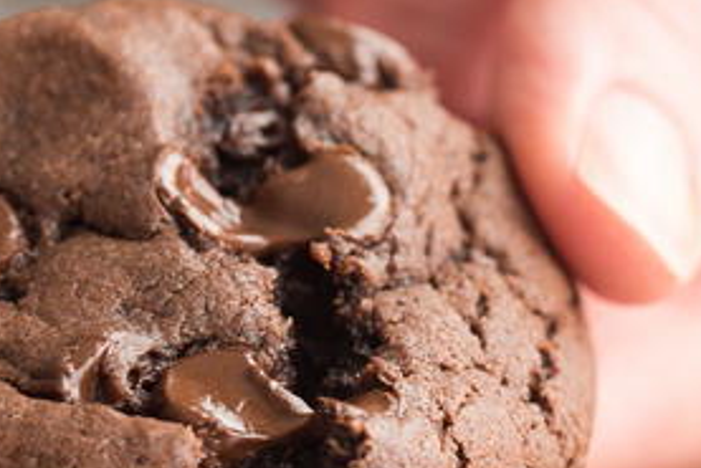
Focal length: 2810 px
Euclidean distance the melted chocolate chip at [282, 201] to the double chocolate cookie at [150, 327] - 1.6 cm
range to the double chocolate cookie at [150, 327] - 20.2 cm
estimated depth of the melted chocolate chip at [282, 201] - 20.9 cm
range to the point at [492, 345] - 20.7 cm
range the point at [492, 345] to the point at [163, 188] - 2.7 cm
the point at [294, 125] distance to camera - 21.5 cm
